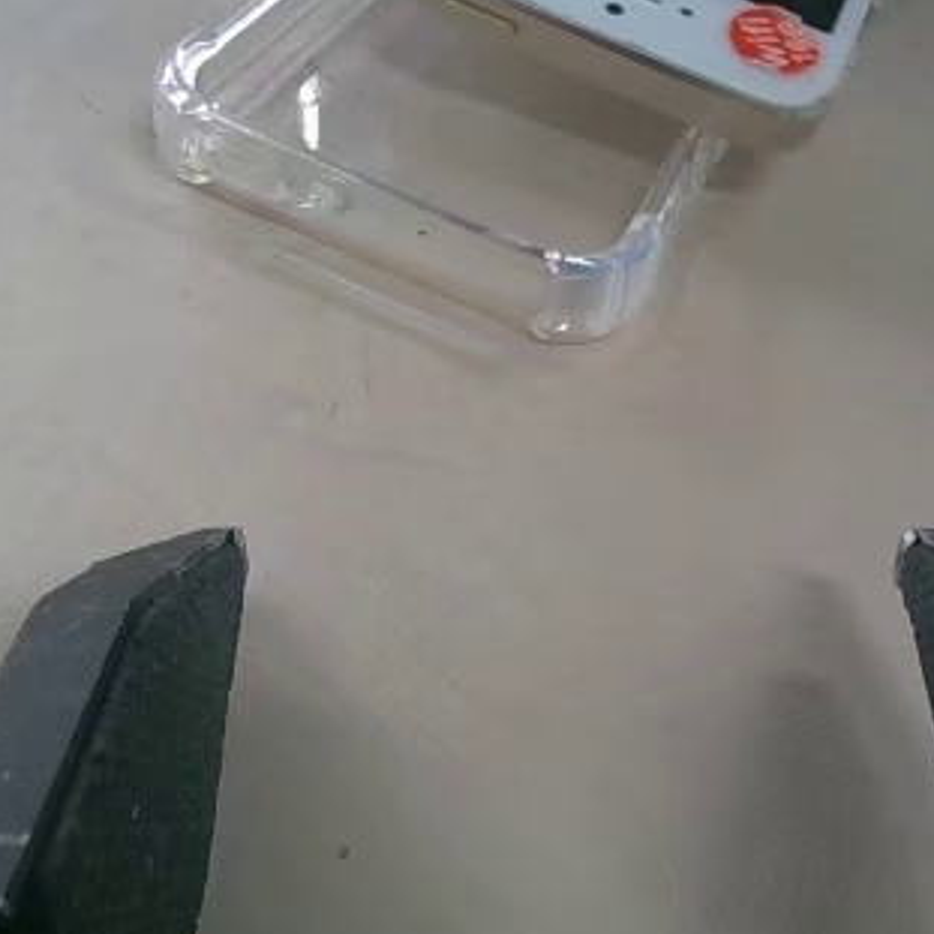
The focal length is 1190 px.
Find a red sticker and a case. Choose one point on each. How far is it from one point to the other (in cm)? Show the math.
Red sticker: pixel (770, 34), depth ≈ 13.6 cm
Case: pixel (361, 115), depth ≈ 14.3 cm
Difference across the image ≈ 4.8 cm
Depth difference = 14.3 - 13.6 = 0.7 cm
Distance = √(difference across the image² + depth difference²) = √(4.8² + 0.7²) = 4.9 cm
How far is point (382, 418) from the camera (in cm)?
11.9
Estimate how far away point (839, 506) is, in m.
0.12
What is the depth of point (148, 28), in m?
0.15
